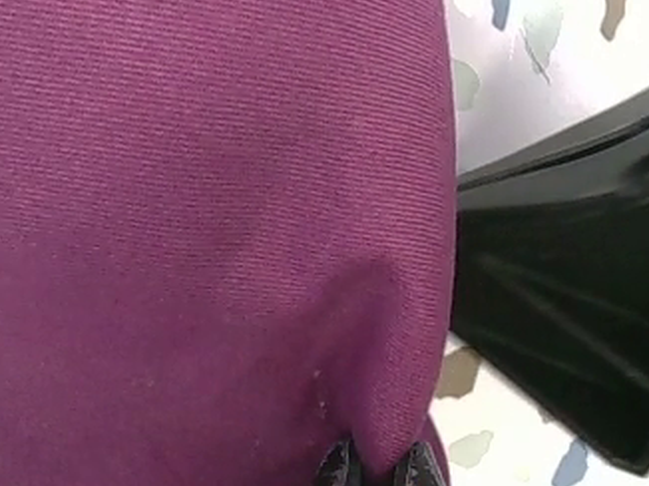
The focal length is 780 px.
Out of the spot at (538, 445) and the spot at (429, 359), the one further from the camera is the spot at (538, 445).
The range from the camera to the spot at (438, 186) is 12.8cm.
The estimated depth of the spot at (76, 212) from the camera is 14.3cm.
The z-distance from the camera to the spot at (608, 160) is 12.7cm.
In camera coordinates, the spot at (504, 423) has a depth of 22.1cm.
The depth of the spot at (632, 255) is 13.0cm.
